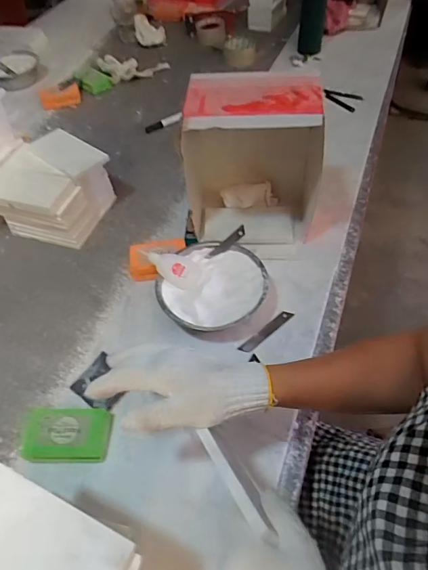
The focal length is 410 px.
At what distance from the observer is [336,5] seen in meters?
1.259

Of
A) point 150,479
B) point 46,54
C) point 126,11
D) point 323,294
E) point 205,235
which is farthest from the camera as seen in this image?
point 126,11

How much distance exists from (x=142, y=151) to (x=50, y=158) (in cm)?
26.5

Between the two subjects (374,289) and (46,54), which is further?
(374,289)

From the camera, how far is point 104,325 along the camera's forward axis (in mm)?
649

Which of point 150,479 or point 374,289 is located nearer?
point 150,479

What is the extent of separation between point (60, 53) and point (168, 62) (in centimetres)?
36.0

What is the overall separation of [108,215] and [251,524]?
633mm

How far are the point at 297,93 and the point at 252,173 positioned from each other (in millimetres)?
166

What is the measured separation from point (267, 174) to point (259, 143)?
0.287ft

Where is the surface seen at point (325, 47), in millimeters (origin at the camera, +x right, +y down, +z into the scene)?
(331, -705, 1230)

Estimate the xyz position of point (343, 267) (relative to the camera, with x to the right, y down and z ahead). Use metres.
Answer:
(0.221, -0.029, 0.704)

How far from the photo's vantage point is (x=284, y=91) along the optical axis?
0.566m

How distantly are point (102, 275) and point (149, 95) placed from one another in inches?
23.99

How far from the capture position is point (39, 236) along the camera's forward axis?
0.786 meters

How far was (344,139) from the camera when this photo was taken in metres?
0.911

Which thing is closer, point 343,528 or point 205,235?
point 343,528

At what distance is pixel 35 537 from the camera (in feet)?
1.068

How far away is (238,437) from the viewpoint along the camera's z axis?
1.695 ft

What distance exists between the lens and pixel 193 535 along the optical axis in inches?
17.92

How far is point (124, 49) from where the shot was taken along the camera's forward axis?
1.211 m

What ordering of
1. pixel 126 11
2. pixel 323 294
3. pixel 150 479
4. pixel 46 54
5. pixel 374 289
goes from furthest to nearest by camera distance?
pixel 374 289 → pixel 126 11 → pixel 46 54 → pixel 323 294 → pixel 150 479

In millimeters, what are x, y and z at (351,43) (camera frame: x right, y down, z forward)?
(420, -740, 1269)
